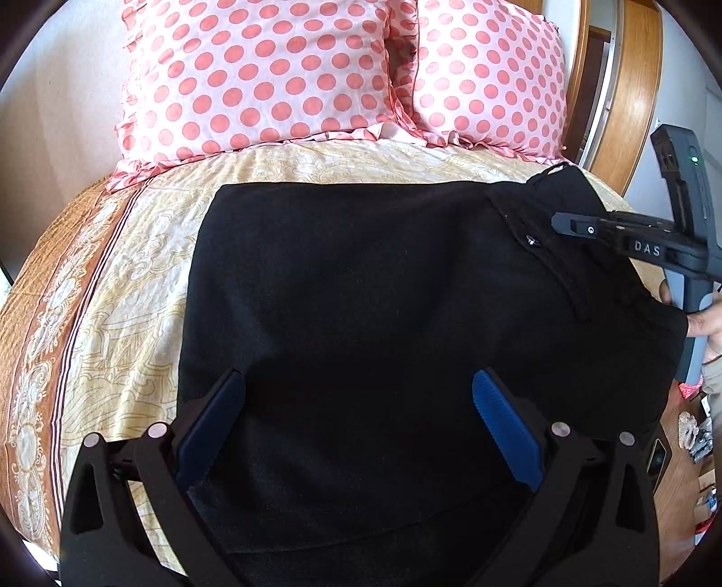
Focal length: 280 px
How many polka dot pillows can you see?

There are two polka dot pillows.

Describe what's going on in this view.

A large piece of black fabric, possibly a garment, is spread out in front of two gripper fingers with blue pads. A hand at the right holds a dark gripper-like device marked DAS at the fabric's edge. Behind it are pink-and-white polka dot pillows on a patterned cover, with wooden door frames further back.

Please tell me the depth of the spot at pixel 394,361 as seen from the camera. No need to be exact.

12 centimetres.

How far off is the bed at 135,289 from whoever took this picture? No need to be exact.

15 centimetres.

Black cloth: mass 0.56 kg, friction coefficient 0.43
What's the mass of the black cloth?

The black cloth has a mass of 0.56 kg.

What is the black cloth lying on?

A bed with a patterned cover.

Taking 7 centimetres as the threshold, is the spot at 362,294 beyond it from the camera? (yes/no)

Yes.

